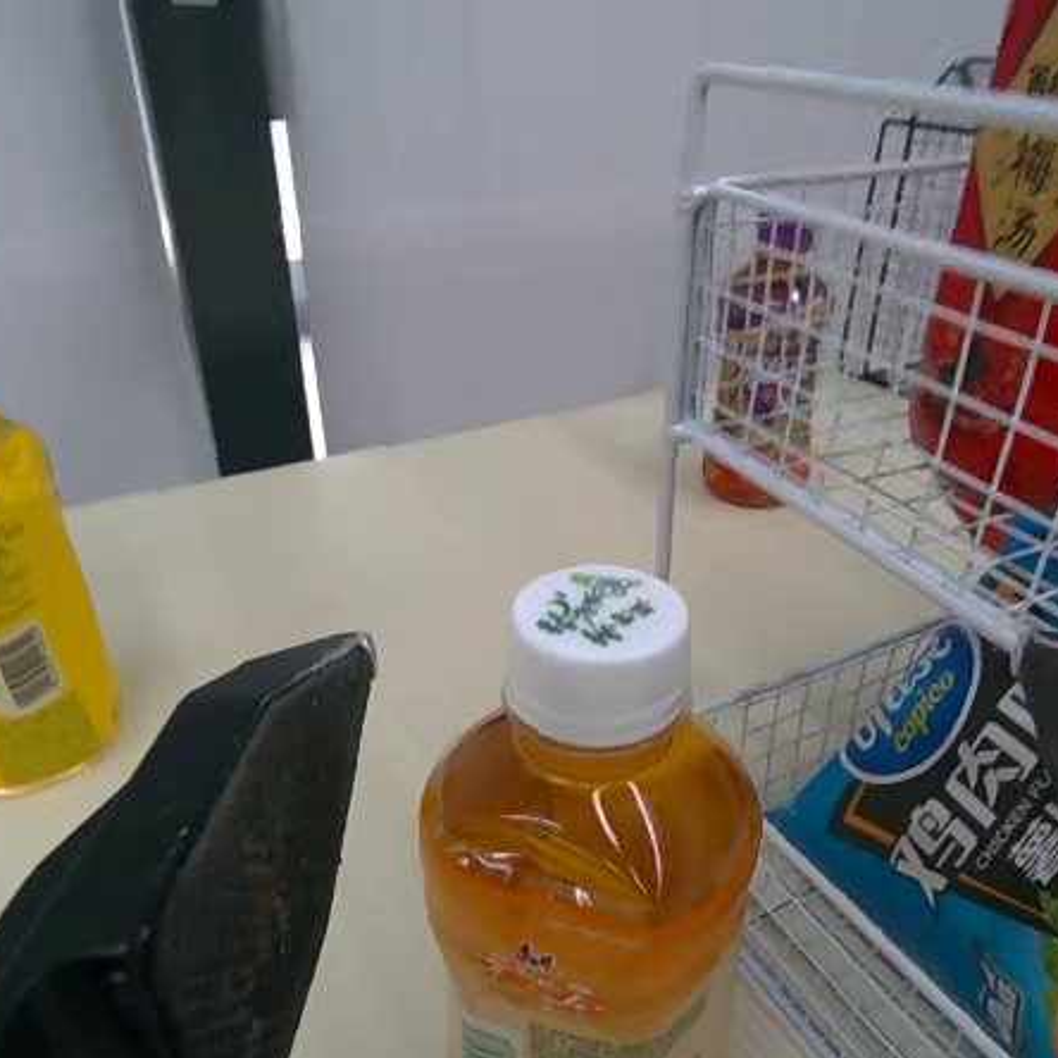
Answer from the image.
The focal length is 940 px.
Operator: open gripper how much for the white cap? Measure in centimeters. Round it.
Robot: 3
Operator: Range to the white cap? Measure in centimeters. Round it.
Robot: 15
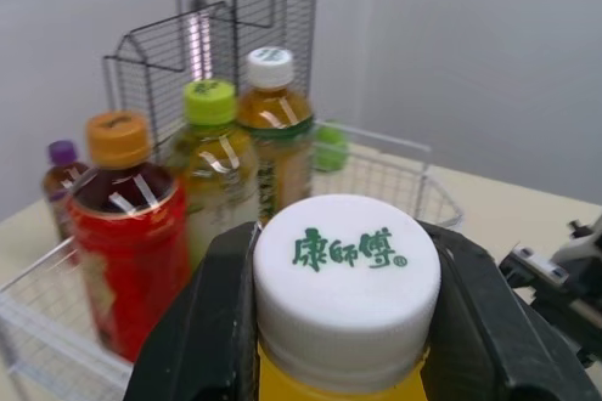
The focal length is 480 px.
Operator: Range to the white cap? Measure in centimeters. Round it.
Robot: 8
